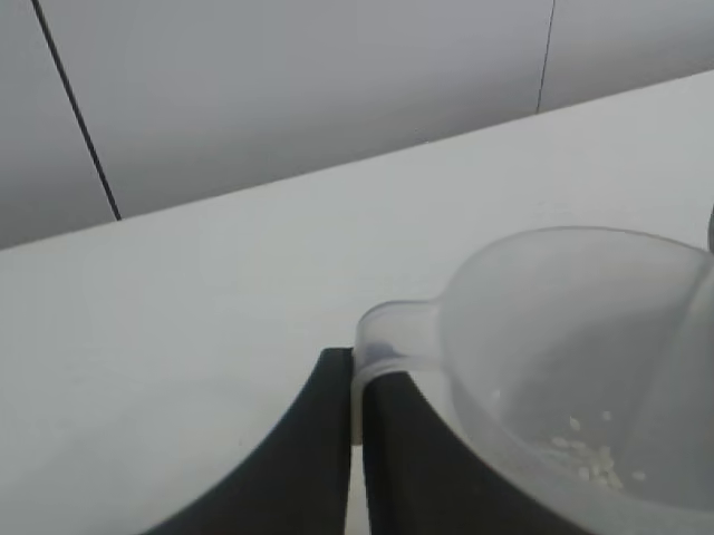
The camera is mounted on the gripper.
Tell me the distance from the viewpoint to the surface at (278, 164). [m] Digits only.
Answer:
0.478
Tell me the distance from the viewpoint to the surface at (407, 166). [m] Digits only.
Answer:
0.422
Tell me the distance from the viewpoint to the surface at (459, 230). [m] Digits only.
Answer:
0.358
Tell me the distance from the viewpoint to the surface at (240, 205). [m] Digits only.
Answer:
0.393
